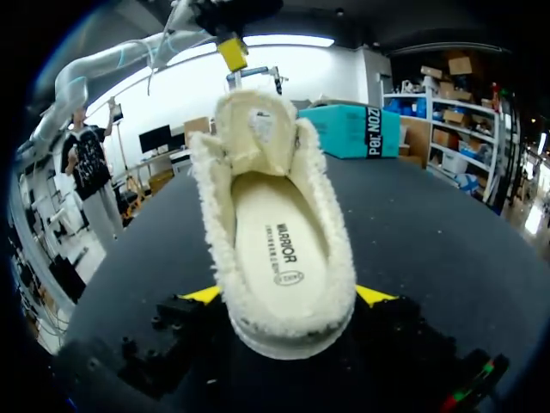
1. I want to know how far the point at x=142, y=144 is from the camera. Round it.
~210 cm
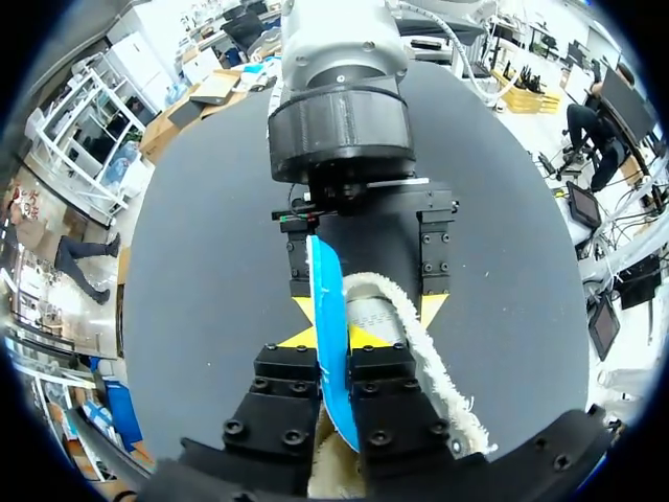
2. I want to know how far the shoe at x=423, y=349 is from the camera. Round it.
~11 cm
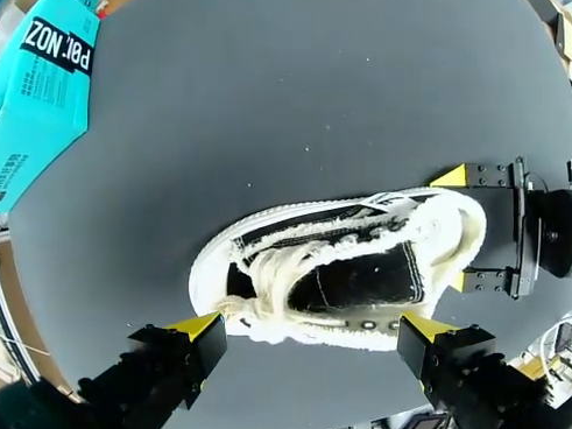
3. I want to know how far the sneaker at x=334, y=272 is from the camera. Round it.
~14 cm
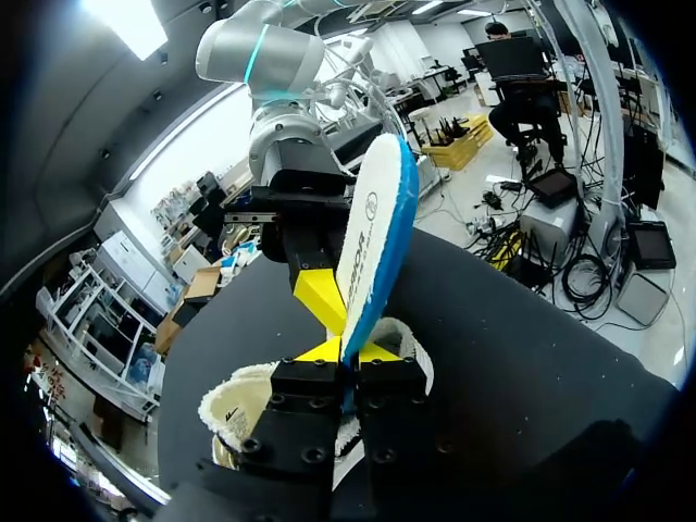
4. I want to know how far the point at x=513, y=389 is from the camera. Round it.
~12 cm
